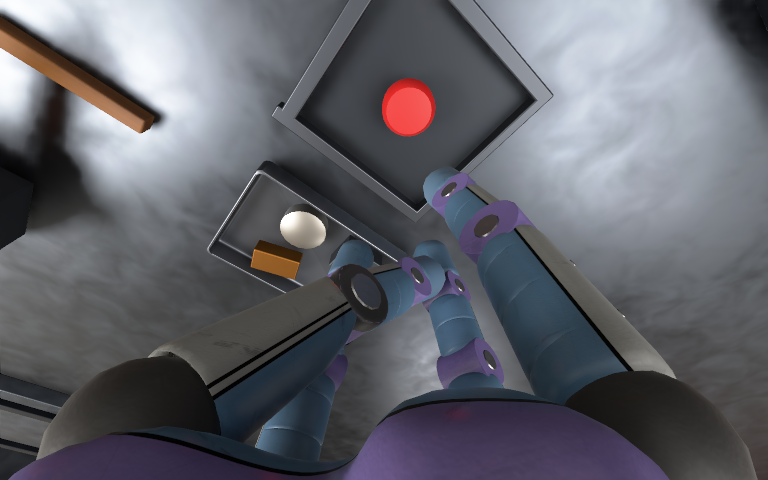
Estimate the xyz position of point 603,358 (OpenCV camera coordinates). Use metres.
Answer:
(0.036, 0.020, 0.053)

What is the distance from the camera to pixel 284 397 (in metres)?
0.07

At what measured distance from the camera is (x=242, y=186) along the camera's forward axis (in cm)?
38.2

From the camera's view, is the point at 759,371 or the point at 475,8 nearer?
the point at 475,8

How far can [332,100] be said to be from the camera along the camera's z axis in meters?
0.31

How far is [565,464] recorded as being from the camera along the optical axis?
0.085 ft

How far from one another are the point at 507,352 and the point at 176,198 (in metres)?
0.56

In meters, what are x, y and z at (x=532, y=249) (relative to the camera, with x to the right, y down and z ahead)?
(0.037, 0.002, 0.080)

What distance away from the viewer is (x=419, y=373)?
61.2 centimetres

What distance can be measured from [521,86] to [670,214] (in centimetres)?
26.4

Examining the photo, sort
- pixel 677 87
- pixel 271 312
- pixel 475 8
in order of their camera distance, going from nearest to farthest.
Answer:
1. pixel 271 312
2. pixel 475 8
3. pixel 677 87

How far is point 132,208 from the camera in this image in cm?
40.6

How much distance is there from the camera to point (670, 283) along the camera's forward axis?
45.5 centimetres

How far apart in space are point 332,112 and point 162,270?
355 mm

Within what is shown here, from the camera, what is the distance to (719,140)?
33.4 centimetres

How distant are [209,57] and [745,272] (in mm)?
706

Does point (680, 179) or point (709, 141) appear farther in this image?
point (680, 179)

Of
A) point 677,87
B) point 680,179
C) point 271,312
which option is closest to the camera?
point 271,312

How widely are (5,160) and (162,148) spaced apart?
0.19 m

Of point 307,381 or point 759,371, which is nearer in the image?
point 307,381

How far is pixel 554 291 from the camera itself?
6.8 centimetres

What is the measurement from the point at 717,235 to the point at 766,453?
2.681ft

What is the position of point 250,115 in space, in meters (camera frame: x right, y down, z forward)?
(-0.138, -0.129, 0.332)
